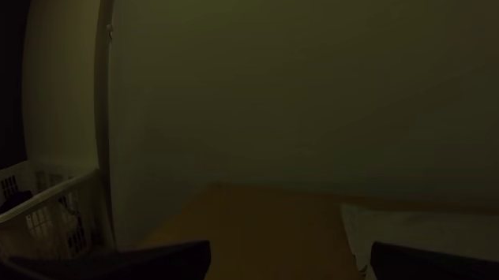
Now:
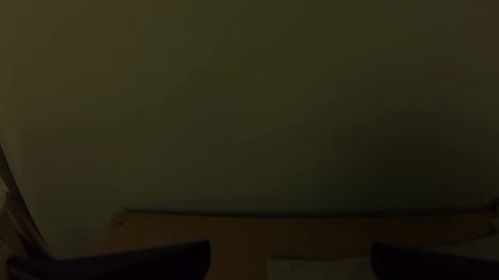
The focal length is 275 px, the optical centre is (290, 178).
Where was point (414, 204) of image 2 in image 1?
[452, 198]
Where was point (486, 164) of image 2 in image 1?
out of view
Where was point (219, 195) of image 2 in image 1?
[303, 171]
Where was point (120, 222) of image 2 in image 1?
[216, 183]
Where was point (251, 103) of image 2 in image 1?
[335, 99]
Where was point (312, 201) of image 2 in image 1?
[373, 184]
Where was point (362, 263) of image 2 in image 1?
[413, 215]
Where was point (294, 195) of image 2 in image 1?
[360, 177]
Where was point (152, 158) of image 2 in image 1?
[259, 134]
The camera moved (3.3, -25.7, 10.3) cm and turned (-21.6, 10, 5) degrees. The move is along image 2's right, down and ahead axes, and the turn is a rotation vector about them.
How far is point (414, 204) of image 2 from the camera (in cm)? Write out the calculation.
In image 1: (452, 198)
Lens distortion: too large to triangulate
Depth by eye ~ 49.6 cm
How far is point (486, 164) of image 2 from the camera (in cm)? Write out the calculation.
In image 1: out of view, so can't triangulate
Depth by eye ~ 44.9 cm
